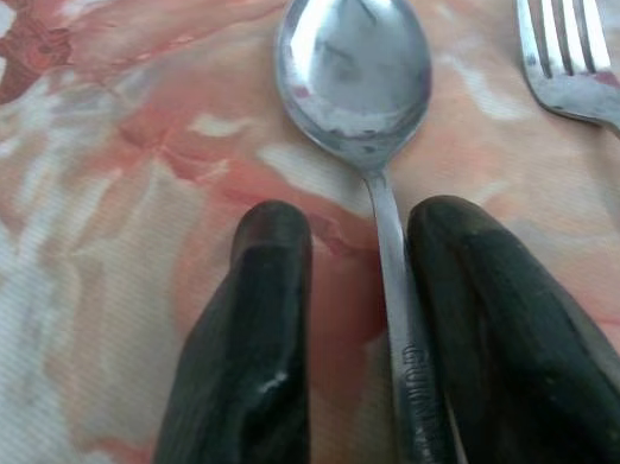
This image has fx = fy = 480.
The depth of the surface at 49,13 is 6.5in.
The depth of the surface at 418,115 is 4.7in.
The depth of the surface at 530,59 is 5.4in.
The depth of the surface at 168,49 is 5.9in.
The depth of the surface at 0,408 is 3.6in.
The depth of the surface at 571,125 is 5.0in.
